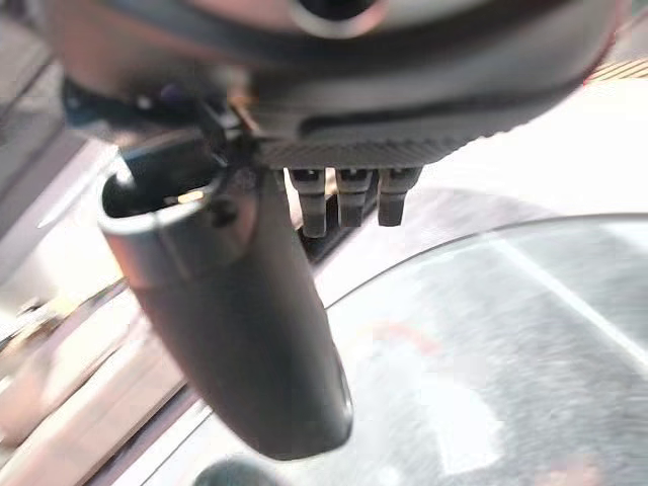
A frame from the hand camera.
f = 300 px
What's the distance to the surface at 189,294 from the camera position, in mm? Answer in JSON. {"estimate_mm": 49}
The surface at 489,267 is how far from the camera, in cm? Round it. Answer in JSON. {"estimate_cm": 21}
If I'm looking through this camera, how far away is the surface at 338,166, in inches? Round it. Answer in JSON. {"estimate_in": 3}
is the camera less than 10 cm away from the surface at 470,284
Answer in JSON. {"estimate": false}
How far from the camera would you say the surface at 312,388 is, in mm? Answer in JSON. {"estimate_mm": 66}
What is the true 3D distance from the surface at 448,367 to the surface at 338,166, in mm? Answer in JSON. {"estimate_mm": 145}
